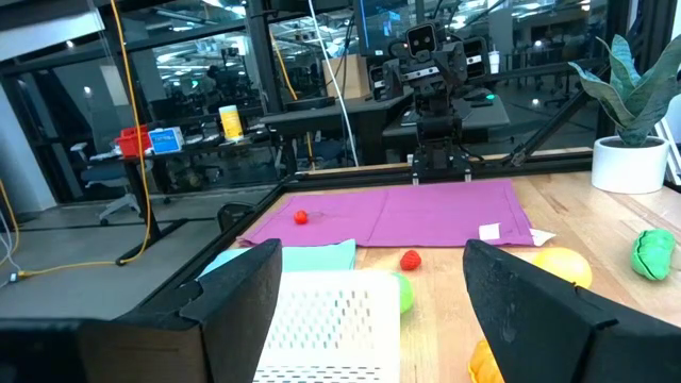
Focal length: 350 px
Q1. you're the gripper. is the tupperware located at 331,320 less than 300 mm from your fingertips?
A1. Yes

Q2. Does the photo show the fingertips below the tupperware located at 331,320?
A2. No

